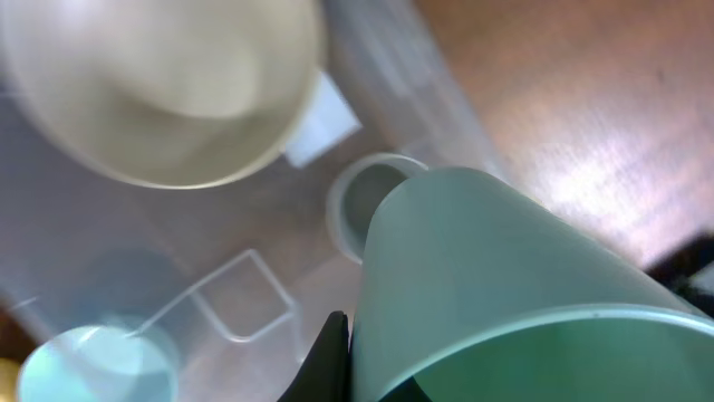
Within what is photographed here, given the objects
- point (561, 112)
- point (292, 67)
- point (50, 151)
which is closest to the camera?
point (292, 67)

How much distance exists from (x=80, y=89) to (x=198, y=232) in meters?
0.143

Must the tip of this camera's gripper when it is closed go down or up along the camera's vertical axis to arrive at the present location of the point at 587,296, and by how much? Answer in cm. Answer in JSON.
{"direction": "up", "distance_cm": 1.8}

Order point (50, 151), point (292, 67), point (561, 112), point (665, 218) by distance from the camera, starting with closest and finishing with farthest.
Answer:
1. point (292, 67)
2. point (50, 151)
3. point (561, 112)
4. point (665, 218)

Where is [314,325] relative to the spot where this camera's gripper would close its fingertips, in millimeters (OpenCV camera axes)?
(-43, 89, 266)

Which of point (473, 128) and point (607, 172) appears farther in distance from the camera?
point (607, 172)

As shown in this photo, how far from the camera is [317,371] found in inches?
2.50

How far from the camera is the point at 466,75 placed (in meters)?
0.345

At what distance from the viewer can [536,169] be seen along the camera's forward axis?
0.367 m

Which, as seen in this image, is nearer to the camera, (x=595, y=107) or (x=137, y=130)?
(x=137, y=130)

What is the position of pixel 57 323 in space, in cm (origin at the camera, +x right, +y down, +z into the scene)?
(-27.8, 11.2, 33.2)

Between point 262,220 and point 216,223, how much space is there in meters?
0.042

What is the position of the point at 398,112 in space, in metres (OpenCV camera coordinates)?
(0.038, -0.085, 0.342)

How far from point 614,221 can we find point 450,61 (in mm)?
247

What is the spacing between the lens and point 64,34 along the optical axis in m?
0.252

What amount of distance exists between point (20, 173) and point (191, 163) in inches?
6.47

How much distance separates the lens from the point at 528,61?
1.147ft

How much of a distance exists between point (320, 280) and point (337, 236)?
0.156 ft

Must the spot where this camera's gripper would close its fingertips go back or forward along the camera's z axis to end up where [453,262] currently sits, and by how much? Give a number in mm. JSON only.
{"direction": "back", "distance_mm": 17}

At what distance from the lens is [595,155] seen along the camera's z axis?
0.372 m

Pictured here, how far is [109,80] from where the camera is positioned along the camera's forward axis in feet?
0.919

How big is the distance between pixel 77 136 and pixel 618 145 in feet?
1.590

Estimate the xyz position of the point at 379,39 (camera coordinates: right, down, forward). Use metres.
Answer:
(0.020, -0.148, 0.330)

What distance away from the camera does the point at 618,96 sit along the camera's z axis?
36.6 centimetres

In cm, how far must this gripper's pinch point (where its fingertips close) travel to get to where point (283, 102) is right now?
22.6

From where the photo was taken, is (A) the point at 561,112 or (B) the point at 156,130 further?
(A) the point at 561,112

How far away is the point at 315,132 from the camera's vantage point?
0.332 metres
